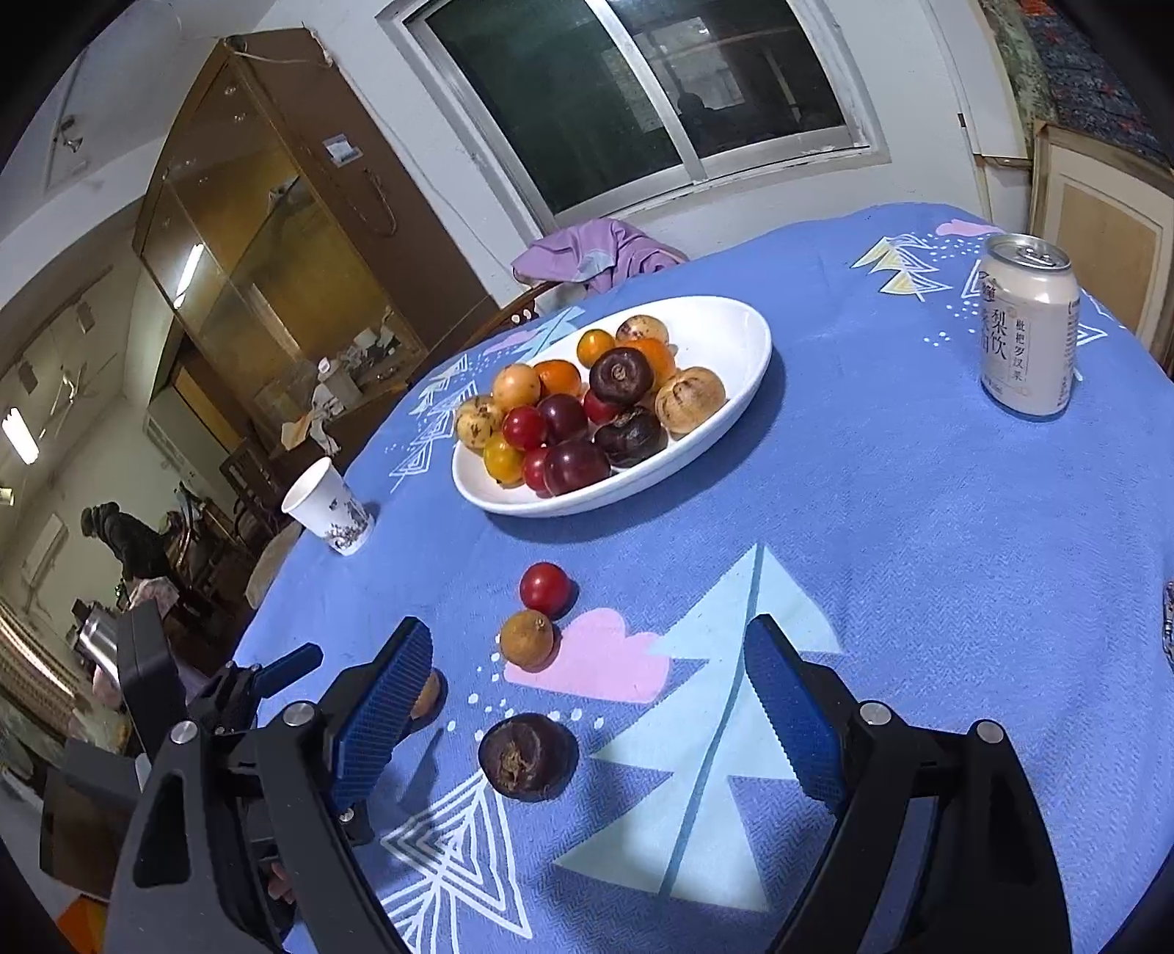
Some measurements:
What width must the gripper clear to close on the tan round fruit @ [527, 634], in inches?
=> 1.1
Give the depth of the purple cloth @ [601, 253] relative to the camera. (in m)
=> 0.989
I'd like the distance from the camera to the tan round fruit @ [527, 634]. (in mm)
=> 209
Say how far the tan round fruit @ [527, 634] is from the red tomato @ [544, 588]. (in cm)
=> 2.7
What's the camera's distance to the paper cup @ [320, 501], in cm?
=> 37.3
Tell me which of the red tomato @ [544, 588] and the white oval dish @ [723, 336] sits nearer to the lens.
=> red tomato
